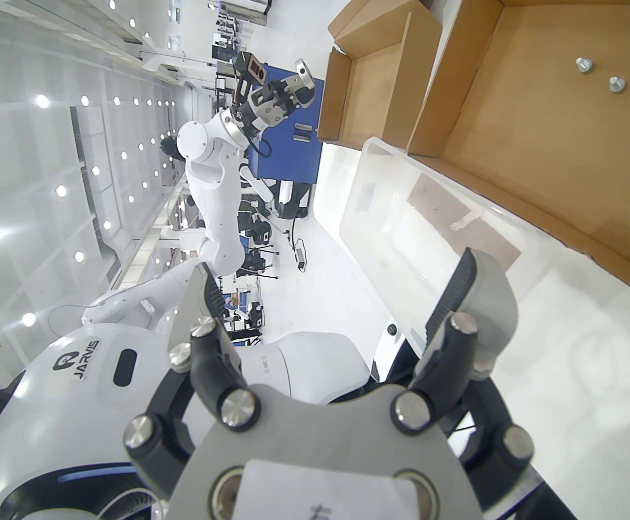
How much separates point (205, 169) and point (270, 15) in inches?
233.83

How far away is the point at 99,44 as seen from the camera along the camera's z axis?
367.0 cm

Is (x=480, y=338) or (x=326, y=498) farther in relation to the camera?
(x=480, y=338)

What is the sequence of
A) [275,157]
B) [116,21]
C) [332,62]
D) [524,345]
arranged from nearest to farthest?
1. [524,345]
2. [332,62]
3. [275,157]
4. [116,21]

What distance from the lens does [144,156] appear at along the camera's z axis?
5.729 metres

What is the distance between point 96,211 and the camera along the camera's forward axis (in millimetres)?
4313

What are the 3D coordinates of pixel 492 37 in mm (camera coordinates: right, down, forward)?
(219, -272, 286)

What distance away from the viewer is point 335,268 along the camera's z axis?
2.185 m

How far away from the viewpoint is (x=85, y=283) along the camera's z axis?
3937 mm

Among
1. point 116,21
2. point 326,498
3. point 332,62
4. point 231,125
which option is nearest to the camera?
point 326,498

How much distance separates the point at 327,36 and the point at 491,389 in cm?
305.1

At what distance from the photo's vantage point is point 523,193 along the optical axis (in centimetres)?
26.8

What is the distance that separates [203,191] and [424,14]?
50.5 centimetres

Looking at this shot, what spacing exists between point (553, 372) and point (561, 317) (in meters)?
0.062

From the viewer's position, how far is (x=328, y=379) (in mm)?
477

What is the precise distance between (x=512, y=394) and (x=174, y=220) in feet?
22.958

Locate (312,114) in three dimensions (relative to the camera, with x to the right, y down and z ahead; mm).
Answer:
(-56, -788, 1389)

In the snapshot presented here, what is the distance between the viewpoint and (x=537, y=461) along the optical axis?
24.8 cm

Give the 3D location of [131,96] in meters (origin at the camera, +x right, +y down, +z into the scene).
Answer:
(-4.430, -3.492, 5.055)

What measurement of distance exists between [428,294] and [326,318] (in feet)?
6.646

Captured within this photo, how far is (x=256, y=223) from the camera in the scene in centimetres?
349.5

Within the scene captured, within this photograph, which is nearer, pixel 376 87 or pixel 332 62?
pixel 376 87

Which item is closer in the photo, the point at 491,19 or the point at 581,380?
the point at 581,380
